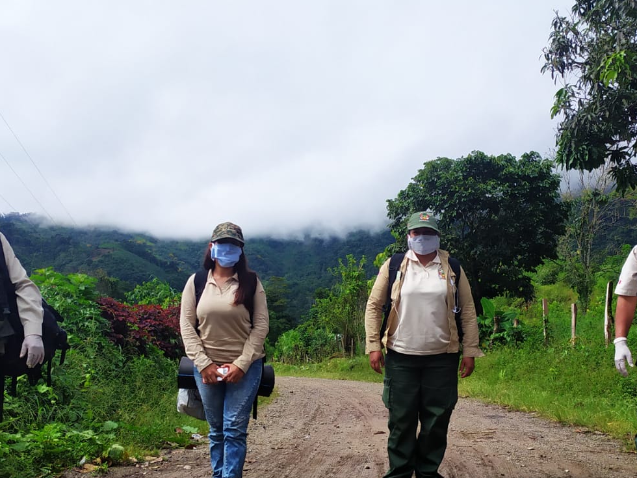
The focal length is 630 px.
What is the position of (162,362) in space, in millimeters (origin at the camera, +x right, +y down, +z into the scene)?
(-2450, 1957, 9952)

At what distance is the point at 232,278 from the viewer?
4333mm

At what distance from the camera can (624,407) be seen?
8124 millimetres

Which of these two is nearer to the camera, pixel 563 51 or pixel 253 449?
pixel 253 449

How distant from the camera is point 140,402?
7761 millimetres

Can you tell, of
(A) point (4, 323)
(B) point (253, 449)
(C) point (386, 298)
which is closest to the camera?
(A) point (4, 323)

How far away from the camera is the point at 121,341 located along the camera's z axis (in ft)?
30.5

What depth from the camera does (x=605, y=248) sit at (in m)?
29.8

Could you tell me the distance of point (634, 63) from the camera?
843cm

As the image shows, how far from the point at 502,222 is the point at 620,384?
12.7m

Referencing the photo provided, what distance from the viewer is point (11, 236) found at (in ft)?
186

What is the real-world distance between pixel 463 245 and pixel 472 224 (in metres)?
0.82

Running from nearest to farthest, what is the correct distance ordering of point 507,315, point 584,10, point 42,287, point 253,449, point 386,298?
point 386,298, point 253,449, point 42,287, point 584,10, point 507,315

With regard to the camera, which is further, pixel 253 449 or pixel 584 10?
pixel 584 10

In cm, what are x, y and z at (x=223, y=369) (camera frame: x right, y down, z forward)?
(-62, 85, 409)

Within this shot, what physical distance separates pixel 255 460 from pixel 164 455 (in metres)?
0.94

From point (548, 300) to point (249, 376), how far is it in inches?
1064

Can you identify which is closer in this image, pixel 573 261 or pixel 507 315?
pixel 507 315

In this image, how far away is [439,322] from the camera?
169 inches

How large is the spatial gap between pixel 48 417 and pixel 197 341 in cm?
311

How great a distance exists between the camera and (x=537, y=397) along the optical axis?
33.1 ft

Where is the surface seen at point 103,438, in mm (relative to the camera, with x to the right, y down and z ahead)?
(-2082, 1929, 6069)

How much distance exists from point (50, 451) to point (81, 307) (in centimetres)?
368
